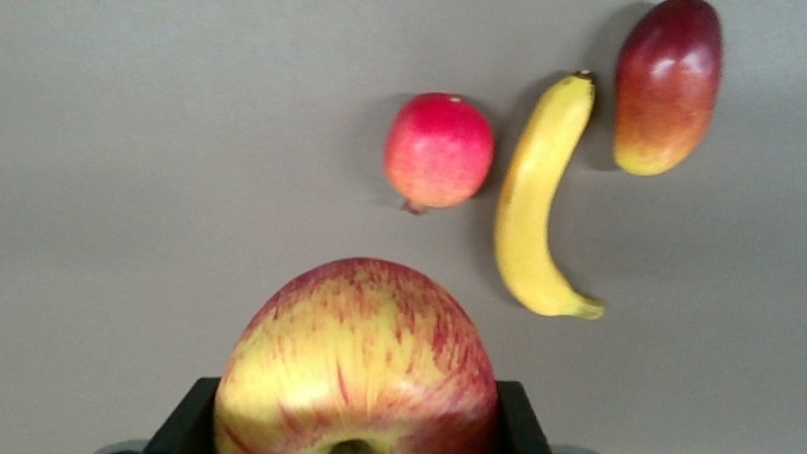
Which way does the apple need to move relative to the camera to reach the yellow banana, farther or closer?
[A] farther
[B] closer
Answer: A
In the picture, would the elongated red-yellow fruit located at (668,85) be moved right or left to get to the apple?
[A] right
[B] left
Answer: B
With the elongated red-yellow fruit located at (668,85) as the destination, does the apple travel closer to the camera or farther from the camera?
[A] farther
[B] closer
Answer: A
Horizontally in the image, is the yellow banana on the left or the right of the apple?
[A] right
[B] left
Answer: A
